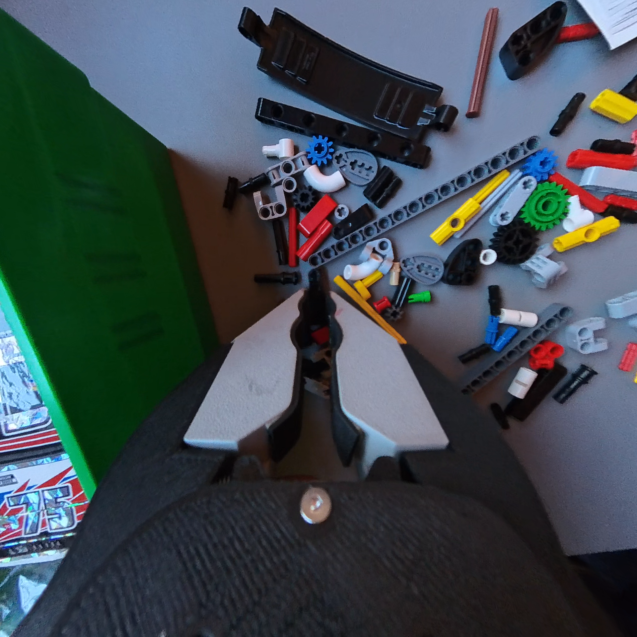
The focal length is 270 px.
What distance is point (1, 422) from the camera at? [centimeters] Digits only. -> 12.4
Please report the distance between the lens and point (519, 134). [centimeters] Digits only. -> 12.8
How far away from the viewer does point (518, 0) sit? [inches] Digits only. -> 4.6
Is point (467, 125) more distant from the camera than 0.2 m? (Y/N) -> N.
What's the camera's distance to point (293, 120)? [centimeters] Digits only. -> 12.9
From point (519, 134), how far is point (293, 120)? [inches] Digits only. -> 4.3
